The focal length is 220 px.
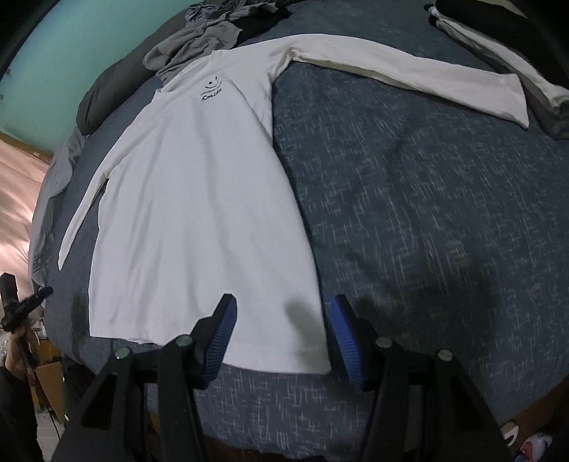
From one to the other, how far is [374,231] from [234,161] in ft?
0.616

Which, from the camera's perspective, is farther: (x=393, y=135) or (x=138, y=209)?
(x=138, y=209)

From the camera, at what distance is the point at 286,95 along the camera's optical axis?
26.4 centimetres

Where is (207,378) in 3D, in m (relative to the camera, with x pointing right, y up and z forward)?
(-0.029, -0.050, 0.067)

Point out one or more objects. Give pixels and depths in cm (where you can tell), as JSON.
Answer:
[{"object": "white long-sleeved shirt", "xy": [199, 198], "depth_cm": 26.0}, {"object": "dark pillow", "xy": [106, 99]}, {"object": "blue bed cover", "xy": [426, 213], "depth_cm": 15.1}]

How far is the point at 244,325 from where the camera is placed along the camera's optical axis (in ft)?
0.606

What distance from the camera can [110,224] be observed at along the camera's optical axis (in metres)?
0.350

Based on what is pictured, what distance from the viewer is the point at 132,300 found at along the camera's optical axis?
10.23 inches

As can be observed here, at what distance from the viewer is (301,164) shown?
21.9 cm

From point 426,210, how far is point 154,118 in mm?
585

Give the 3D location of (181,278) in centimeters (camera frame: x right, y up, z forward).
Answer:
(-11.8, -4.0, 23.2)

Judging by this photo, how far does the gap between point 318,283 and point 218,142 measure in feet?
0.786

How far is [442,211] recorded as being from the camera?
0.146m

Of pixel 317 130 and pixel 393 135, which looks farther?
pixel 317 130

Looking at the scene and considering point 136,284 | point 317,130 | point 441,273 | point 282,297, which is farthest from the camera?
point 136,284

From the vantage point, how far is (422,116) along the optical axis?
6.89 inches

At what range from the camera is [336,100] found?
0.229 meters

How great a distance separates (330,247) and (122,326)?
325 mm
